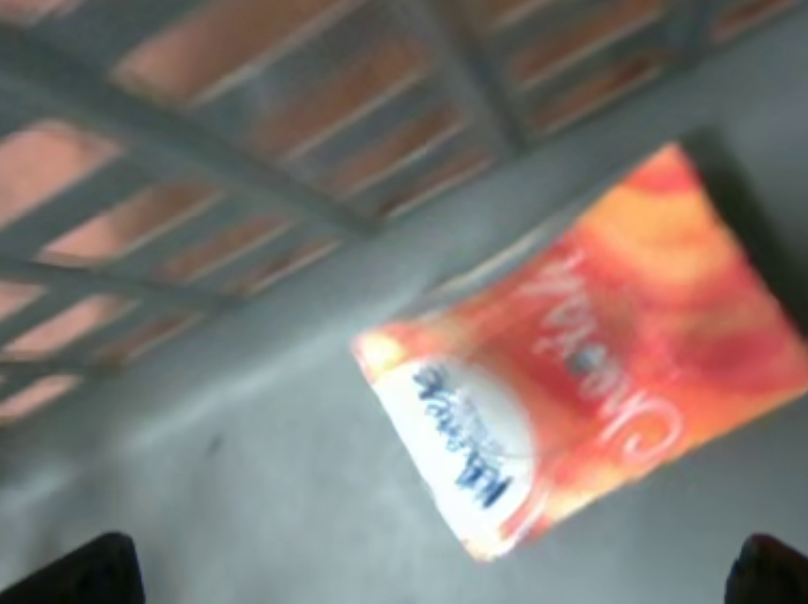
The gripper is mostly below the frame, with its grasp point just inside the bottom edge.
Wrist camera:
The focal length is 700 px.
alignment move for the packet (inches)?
Right 1.0 inches, up 0.2 inches
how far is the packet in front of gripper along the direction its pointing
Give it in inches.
1.7 inches
